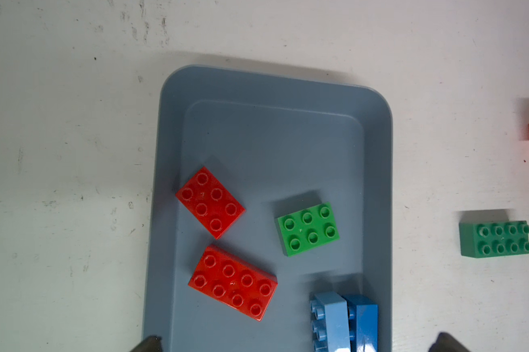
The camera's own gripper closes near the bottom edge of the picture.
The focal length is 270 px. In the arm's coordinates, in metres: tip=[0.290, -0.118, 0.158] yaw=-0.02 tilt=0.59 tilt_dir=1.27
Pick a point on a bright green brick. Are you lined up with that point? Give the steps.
Bright green brick: pixel (307, 227)
Going straight down, the gripper lands at: (271, 276)
Offset right in the image ≈ 0.030 m
Offset up in the image ≈ 0.038 m
Image right, in the arm's axes = (cos(yaw), sin(yaw)) = (cos(-0.02), sin(-0.02)) = (1.000, -0.020)
Image up, in the arm's axes = (-sin(yaw), cos(yaw)) = (0.020, 1.000)
Move = offset right × image right + offset up × image up = 0.030 × (1.000, -0.020) + 0.038 × (0.020, 1.000) = (0.031, 0.037) m
New position = tip + move = (0.290, -0.118) + (0.031, 0.037) = (0.321, -0.081) m
Distance to move = √(0.031² + 0.037²) = 0.048 m
Lined up (within 0.02 m)? 0.048 ≥ 0.02, so no
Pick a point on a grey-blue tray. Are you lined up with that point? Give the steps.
Grey-blue tray: pixel (291, 140)
Going straight down, the gripper lands at: (271, 276)
Offset right in the image ≈ 0.021 m
Offset up in the image ≈ 0.112 m
Image right, in the arm's axes = (cos(yaw), sin(yaw)) = (cos(-0.02), sin(-0.02)) = (1.000, -0.020)
Image up, in the arm's axes = (-sin(yaw), cos(yaw)) = (0.020, 1.000)
Move = offset right × image right + offset up × image up = 0.021 × (1.000, -0.020) + 0.112 × (0.020, 1.000) = (0.023, 0.112) m
New position = tip + move = (0.290, -0.118) + (0.023, 0.112) = (0.313, -0.006) m
Distance to move = √(0.023² + 0.112²) = 0.114 m
Lined up (within 0.02 m)? 0.114 ≥ 0.02, so no
